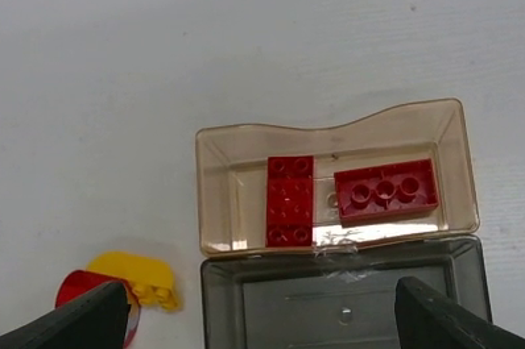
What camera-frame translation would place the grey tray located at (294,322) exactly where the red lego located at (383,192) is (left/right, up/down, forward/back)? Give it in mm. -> right by 57 mm, up by 87 mm, back by 14 mm
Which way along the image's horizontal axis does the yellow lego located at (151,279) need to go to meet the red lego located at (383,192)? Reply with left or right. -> right
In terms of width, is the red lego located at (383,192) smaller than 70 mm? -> yep
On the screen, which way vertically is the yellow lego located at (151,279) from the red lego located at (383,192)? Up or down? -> down
